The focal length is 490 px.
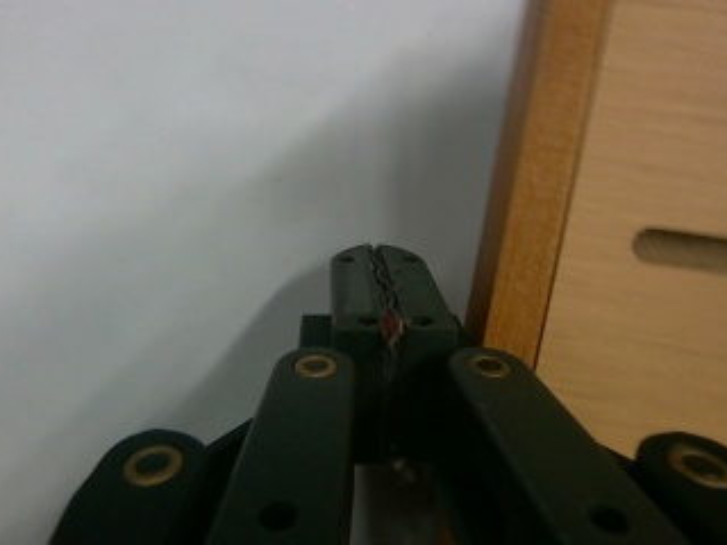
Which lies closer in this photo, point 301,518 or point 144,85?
point 301,518

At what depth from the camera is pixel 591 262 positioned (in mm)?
113

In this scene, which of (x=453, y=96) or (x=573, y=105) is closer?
(x=573, y=105)

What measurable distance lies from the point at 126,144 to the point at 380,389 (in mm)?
90

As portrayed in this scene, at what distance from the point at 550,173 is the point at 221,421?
76 millimetres

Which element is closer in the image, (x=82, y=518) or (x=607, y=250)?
(x=82, y=518)

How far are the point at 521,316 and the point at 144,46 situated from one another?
0.398 ft

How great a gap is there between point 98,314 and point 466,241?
89 millimetres

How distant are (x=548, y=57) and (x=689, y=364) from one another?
0.257 feet

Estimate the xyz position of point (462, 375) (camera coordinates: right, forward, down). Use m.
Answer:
(0.014, 0.070, 0.014)

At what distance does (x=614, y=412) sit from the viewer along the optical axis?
0.354 feet

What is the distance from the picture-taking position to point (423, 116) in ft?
0.467

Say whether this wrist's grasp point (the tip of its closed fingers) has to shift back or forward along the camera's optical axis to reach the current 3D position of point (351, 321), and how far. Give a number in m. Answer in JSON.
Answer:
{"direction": "back", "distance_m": 0.035}

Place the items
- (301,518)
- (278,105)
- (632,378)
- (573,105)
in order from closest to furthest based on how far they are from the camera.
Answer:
(301,518) → (573,105) → (632,378) → (278,105)

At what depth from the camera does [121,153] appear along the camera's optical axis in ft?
0.386

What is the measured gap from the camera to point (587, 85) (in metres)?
0.075

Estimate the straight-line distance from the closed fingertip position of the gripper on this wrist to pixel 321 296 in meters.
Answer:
0.012

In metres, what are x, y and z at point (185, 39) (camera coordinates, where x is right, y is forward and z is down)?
(-0.051, 0.136, -0.066)

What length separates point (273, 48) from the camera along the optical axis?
14.1cm

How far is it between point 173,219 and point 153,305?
2.2 cm

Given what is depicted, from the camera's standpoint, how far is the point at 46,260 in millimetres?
104

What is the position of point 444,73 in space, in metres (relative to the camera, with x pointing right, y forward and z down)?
(0.024, 0.151, -0.060)

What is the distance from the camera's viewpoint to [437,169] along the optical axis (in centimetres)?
13.6

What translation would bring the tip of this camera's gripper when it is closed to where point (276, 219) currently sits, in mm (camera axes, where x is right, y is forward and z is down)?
(-23, 8, -15)

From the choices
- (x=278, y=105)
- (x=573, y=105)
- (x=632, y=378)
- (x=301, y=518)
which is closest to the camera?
(x=301, y=518)

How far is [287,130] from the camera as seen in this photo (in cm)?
13.1

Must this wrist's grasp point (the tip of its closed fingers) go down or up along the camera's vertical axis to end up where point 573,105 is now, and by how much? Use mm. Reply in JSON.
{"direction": "up", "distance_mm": 27}
